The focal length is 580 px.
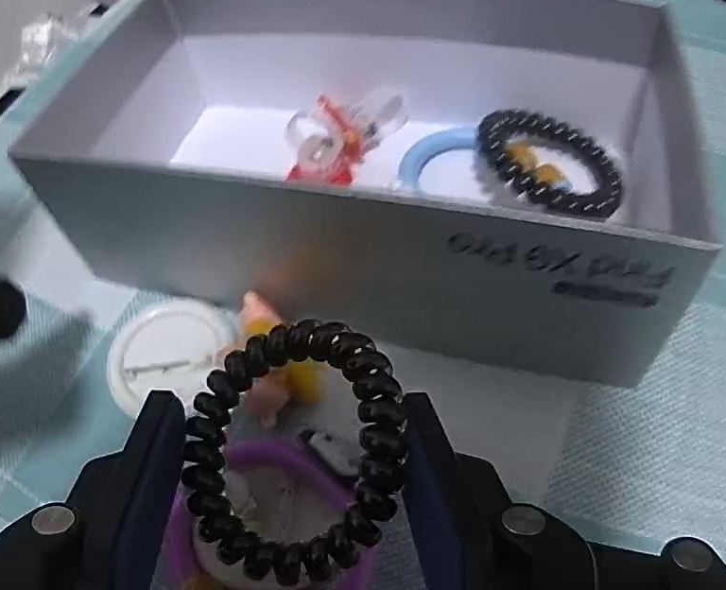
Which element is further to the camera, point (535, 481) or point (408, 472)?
point (535, 481)

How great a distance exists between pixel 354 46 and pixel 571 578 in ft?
0.596

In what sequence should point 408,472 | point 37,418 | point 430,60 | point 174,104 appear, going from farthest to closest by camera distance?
point 174,104, point 430,60, point 37,418, point 408,472

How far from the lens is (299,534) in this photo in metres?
0.135

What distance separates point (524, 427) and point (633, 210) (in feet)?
0.265

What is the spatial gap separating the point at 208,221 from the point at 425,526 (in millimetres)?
89

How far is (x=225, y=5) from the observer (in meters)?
0.192

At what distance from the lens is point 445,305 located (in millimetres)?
142

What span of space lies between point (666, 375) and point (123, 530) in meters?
0.143

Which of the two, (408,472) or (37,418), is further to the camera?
(37,418)

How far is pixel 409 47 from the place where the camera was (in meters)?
0.189

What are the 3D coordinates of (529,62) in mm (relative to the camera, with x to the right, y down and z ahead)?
(58, -76, 180)

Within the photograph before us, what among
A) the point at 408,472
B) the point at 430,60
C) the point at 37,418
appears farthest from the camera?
the point at 430,60

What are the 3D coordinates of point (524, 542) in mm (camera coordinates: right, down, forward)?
(23, 35, 76)

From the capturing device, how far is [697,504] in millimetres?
129

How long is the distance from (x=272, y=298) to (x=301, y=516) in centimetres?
6.2

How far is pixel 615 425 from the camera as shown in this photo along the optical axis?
145 mm

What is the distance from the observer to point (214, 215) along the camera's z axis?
0.138 meters

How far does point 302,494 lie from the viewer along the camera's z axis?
5.37 inches

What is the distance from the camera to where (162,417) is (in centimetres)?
10.4

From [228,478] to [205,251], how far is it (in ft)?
0.200

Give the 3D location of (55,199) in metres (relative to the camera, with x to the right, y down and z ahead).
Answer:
(-0.092, -0.028, 0.156)
